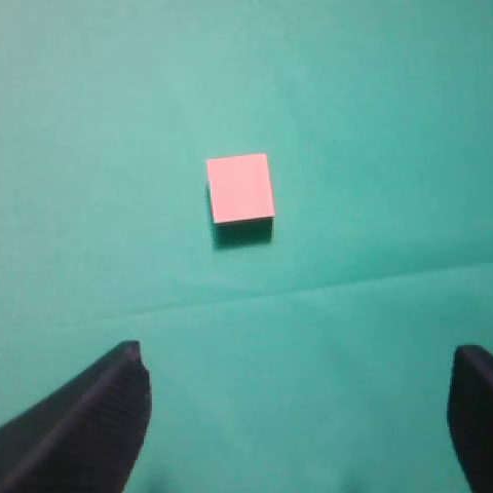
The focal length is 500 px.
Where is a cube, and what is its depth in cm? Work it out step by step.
Pixel: (239, 179)
Opposite edges: (237, 156), (244, 220)
Span in pixels = sqrt((244 - 237)^2 + (220 - 156)^2) = 64 px
Real span ≈ 3.1 cm
Depth = focal length * real span / span in pixels = 500 * 3.1 / 64 = 24.2 cm
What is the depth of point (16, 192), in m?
0.257
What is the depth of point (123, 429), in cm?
10.0
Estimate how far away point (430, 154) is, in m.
0.279
